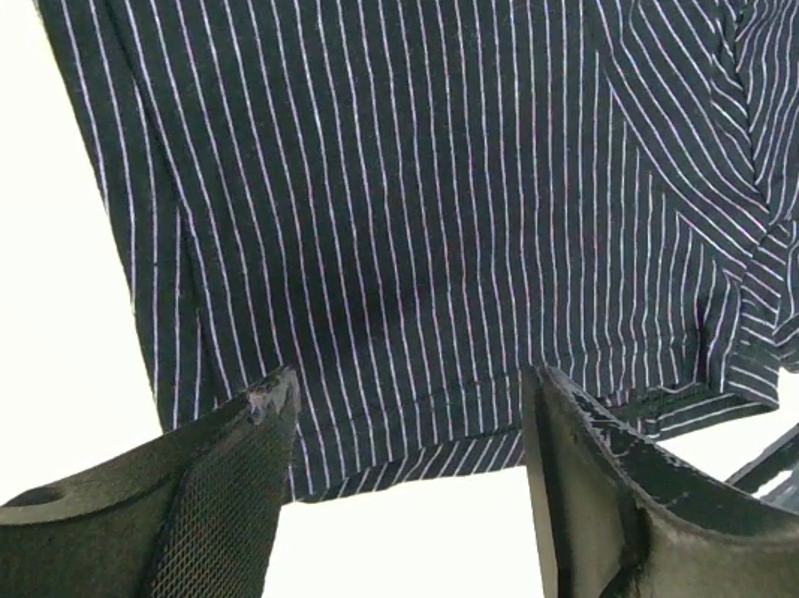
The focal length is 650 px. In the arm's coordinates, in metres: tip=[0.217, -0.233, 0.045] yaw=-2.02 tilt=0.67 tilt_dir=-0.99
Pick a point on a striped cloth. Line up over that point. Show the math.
Striped cloth: pixel (497, 139)
Going straight down, the gripper lands at: (379, 328)
Error right in the picture ≈ 0.034 m
Error up in the picture ≈ 0.051 m
Picture right, in the arm's axes = (cos(yaw), sin(yaw)) = (cos(-2.02), sin(-2.02)) = (-0.434, -0.901)
Picture up, in the arm's axes = (-sin(yaw), cos(yaw)) = (0.901, -0.434)
Move = error right × picture right + error up × picture up = 0.034 × (-0.434, -0.901) + 0.051 × (0.901, -0.434) = (0.031, -0.053) m
New position = tip + move = (0.217, -0.233) + (0.031, -0.053) = (0.248, -0.286) m
Length of the move = √(0.031² + (-0.053)²) = 0.061 m
Lined up before moving (within 0.02 m)? 0.061 ≥ 0.02, so no
